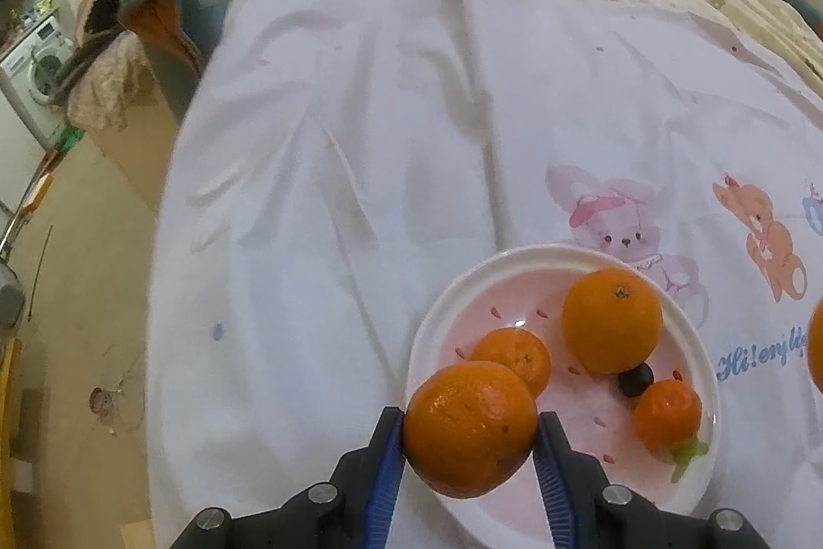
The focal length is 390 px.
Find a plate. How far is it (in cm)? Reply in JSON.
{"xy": [520, 287], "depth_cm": 24.3}
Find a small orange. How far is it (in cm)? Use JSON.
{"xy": [471, 420], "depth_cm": 10.4}
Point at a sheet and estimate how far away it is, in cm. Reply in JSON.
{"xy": [383, 127], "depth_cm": 28.6}
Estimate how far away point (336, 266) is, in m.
0.233
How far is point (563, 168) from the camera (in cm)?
29.9
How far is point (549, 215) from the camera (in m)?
0.281
